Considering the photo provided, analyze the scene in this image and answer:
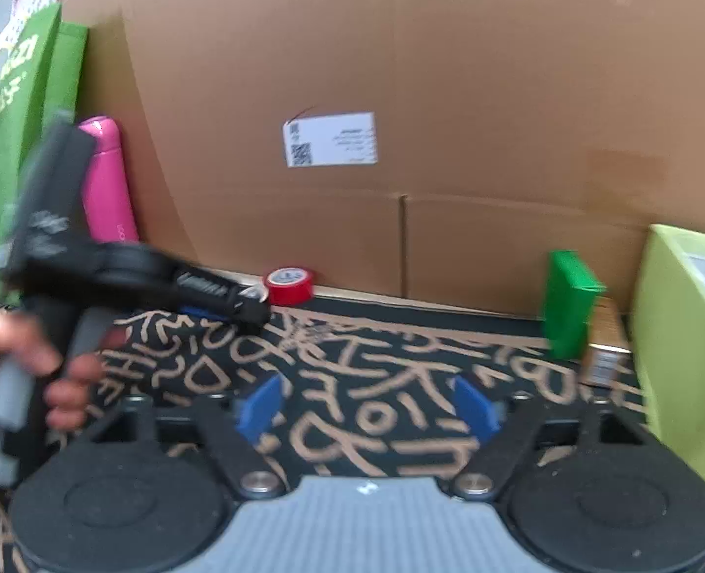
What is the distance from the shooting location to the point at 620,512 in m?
0.041

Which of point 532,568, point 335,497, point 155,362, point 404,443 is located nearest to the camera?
point 532,568

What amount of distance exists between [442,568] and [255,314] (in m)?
0.293

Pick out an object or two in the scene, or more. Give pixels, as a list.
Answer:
- lime-green container [684,353]
- green bag [17,131]
- green box [569,303]

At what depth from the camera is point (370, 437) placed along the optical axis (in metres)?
0.256

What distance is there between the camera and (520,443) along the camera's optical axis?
6.8 centimetres

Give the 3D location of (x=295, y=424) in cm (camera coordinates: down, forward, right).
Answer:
(10.7, 27.1, -4.5)

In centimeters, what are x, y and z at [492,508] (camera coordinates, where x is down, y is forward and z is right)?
(3.9, 5.3, 2.4)

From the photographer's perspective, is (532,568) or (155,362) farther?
(155,362)

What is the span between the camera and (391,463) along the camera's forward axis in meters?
0.234

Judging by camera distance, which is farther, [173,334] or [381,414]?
[173,334]

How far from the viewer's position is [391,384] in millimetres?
303

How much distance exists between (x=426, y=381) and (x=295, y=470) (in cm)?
13.4

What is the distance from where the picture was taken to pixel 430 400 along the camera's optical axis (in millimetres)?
281

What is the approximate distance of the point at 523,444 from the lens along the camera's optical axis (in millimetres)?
67

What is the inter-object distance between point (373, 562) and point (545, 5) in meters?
0.341

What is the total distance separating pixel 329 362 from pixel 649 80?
0.383 m

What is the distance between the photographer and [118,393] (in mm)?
303
